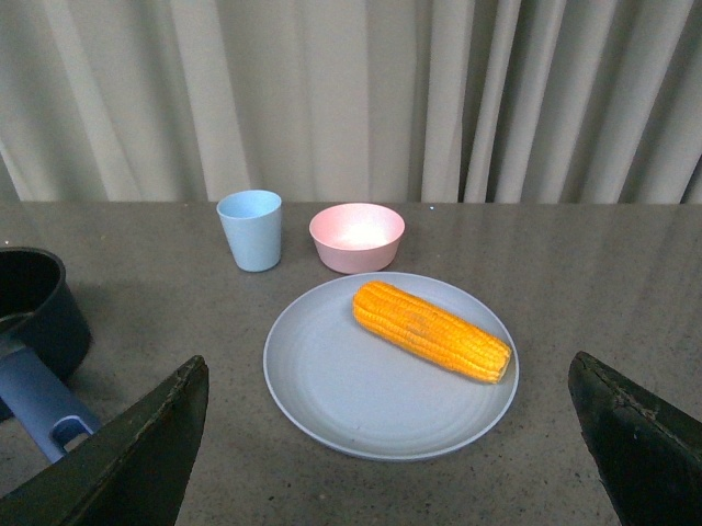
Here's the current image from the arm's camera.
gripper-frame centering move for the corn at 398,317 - 0.035 meters to the right / 0.172 meters down
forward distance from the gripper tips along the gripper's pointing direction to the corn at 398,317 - 0.252 meters
